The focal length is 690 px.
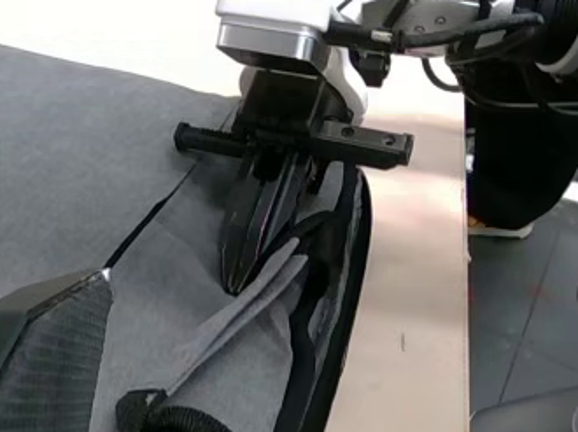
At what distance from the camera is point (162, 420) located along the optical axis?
25.0 centimetres

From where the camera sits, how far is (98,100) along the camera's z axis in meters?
0.42

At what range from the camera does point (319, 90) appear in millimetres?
337

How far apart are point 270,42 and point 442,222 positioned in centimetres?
16.4

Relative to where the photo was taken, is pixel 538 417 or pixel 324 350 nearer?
pixel 324 350

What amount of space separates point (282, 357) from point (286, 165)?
10.1cm

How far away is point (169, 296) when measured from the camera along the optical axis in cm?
30.0

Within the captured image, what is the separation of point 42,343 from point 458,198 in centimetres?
37.1

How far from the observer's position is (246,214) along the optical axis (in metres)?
0.33

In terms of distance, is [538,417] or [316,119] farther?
[538,417]

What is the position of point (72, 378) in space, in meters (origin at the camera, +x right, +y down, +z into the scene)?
(-0.027, 0.020, 0.086)

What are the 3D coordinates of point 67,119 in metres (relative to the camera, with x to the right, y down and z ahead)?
(-0.128, -0.056, 0.399)

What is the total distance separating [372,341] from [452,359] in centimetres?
3.9

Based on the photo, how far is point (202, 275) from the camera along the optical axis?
0.31 m

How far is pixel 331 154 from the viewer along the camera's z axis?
34.8 cm

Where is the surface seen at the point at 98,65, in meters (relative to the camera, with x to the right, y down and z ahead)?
(-0.132, -0.104, 0.477)

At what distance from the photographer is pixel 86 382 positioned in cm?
9.1

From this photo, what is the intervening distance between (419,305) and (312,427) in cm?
10.2

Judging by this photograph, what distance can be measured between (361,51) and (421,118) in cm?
18.8

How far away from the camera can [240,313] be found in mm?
296

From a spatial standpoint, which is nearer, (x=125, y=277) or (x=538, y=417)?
(x=125, y=277)
